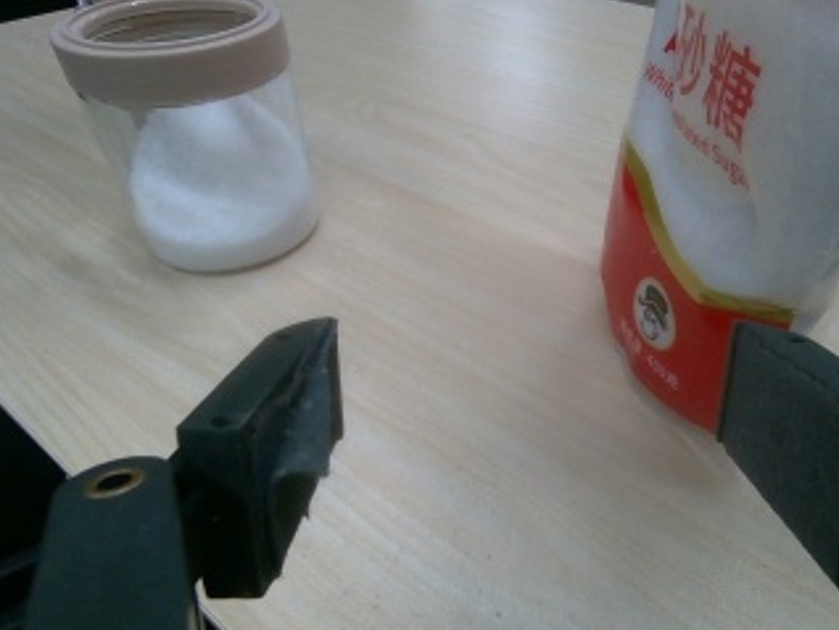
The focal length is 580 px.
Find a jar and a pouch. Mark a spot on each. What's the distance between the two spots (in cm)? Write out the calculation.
Jar: at (199, 143), depth ≈ 21.0 cm
Pouch: at (763, 167), depth ≈ 12.7 cm
Gap across the image ≈ 16.9 cm
Depth gap = 21.0 - 12.7 = 8.3 cm
Distance = sqrt(gap across the image^2 + depth gap^2) = sqrt(16.9^2 + 8.3^2) = 18.8 cm
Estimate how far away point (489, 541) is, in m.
0.16
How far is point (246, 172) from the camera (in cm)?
22.6
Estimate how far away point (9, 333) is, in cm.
22.5
